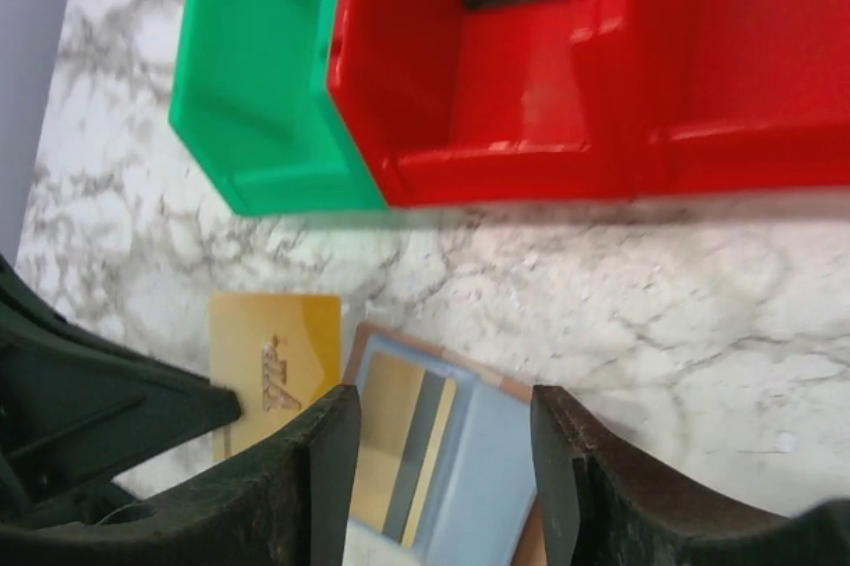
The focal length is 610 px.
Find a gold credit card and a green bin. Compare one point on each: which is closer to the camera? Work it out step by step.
Gold credit card: at (275, 332), depth ≈ 25.3 cm
Green bin: at (258, 124), depth ≈ 35.3 cm
Comparison: 25.3 < 35.3
Answer: gold credit card
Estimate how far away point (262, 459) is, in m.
0.096
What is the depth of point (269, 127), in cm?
35.9
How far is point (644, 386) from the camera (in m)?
0.248
